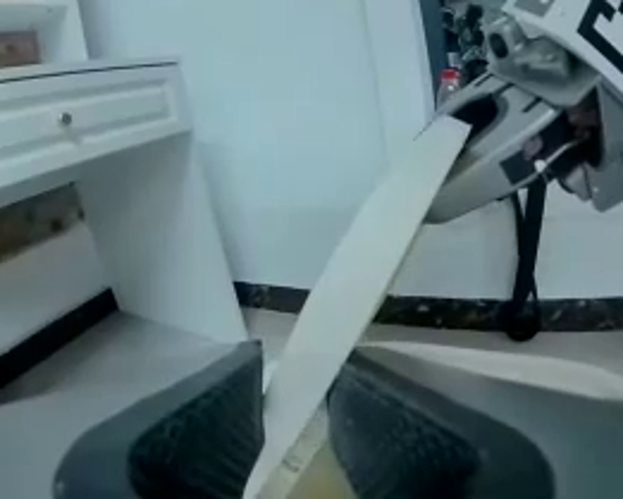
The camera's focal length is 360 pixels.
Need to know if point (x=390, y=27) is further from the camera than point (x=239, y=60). no
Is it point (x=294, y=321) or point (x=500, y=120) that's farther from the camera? point (x=294, y=321)
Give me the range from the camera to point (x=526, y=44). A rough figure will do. 177 mm
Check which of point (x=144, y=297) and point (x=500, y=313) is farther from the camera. point (x=144, y=297)
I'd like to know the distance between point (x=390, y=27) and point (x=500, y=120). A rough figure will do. 570 mm
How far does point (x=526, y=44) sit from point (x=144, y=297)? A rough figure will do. 1206 mm
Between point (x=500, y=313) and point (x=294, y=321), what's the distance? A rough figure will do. 540 mm
